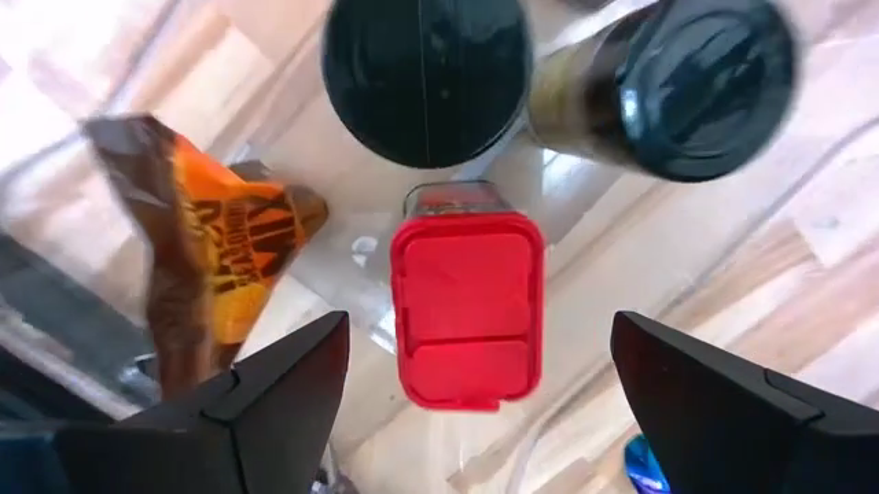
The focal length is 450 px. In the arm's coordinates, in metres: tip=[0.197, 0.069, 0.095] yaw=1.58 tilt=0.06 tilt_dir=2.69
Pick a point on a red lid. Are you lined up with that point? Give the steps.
Red lid: pixel (464, 255)
Spot straight below the gripper: (475, 292)
Offset right in the picture: about -0.003 m
Offset up in the picture: about 0.011 m
Picture right, in the arm's axes = (cos(yaw), sin(yaw)) = (cos(1.58), sin(1.58)) = (-0.009, 1.000)
Picture up, in the arm's axes = (-sin(yaw), cos(yaw)) = (-1.000, -0.009)
Move = offset right * picture right + offset up * picture up = -0.003 * (-0.009, 1.000) + 0.011 * (-1.000, -0.009) = (-0.011, -0.003) m
Goal = tip + move = (0.197, 0.069) + (-0.011, -0.003) = (0.186, 0.066) m
Length of the move = sqrt((-0.011)^2 + (-0.003)^2) = 0.011 m
Lined up (within 0.02 m)? 0.011 < 0.02, so yes
